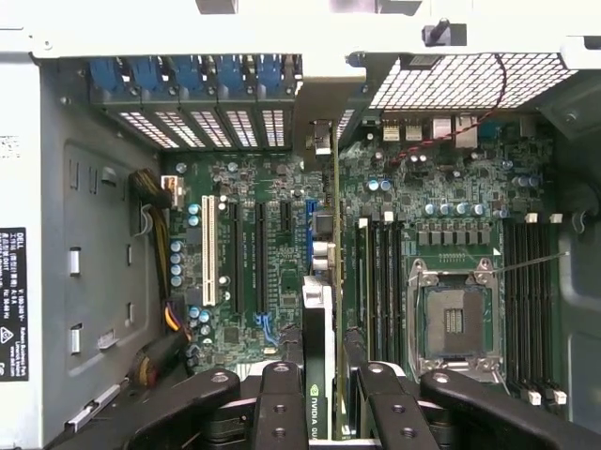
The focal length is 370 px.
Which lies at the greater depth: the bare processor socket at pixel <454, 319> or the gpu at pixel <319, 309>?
the bare processor socket
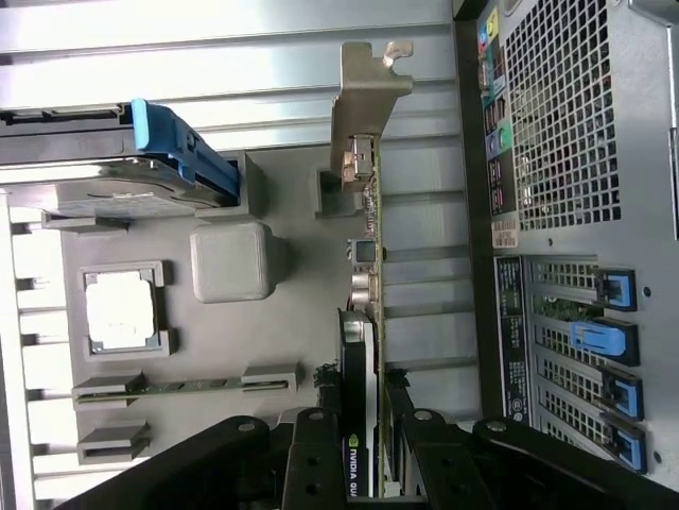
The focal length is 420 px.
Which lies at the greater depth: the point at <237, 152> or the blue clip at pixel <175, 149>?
the point at <237, 152>
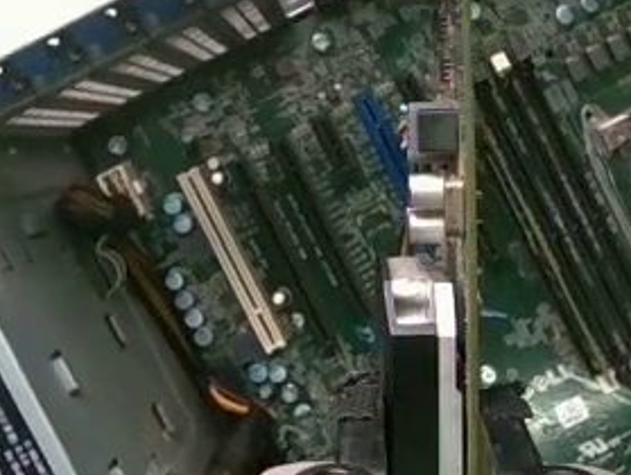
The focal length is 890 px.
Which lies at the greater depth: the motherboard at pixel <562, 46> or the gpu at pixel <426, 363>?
the motherboard
